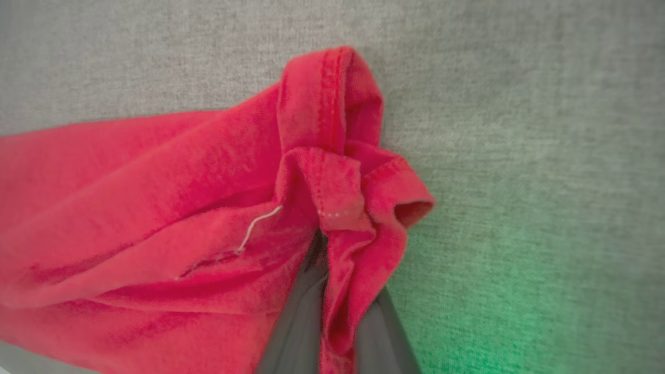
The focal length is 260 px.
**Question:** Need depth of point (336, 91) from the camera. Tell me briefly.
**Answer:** Looks like 7.0 cm.

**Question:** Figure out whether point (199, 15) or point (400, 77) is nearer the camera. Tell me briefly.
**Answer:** It's point (400, 77).

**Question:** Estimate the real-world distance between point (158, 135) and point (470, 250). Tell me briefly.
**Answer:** I get 12.3 cm.

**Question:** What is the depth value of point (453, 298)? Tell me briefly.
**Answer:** Roughly 8.1 cm.

